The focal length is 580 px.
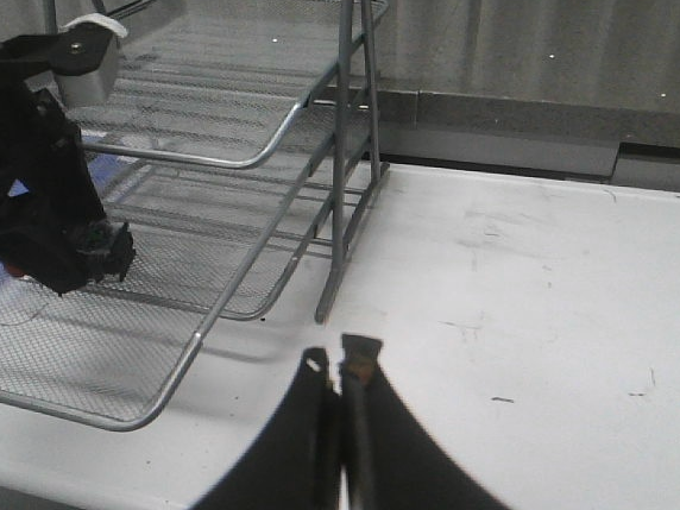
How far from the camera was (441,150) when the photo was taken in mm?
696

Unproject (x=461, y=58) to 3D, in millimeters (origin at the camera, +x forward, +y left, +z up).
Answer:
(743, -155, 250)

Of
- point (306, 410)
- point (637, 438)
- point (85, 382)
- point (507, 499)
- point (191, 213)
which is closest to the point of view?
point (306, 410)

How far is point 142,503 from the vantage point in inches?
14.36

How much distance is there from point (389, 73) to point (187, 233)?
313 millimetres

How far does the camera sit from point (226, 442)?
39.8 cm

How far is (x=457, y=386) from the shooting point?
1.428 feet

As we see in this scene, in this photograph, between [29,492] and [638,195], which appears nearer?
[29,492]

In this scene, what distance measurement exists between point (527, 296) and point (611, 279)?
0.08 metres

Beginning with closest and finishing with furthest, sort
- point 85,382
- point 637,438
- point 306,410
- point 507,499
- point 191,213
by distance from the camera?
point 306,410
point 507,499
point 637,438
point 85,382
point 191,213

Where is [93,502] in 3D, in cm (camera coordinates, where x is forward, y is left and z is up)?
(36.9, 15.3, -15.2)

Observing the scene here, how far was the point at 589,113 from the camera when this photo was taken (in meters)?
0.62

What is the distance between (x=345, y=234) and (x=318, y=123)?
0.12 meters

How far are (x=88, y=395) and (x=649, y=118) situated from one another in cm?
58.4

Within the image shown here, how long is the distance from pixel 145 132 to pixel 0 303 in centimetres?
22.0

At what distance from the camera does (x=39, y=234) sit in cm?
32.0

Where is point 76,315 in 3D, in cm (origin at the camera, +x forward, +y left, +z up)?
(50.1, 22.4, -5.1)

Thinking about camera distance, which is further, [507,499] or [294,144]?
[294,144]

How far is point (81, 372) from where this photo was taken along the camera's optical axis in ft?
1.47

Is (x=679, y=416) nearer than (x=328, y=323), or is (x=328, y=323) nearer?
(x=679, y=416)

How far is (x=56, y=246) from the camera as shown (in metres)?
0.34

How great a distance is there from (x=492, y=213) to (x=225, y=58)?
31.8cm

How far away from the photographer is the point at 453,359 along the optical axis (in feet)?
1.50
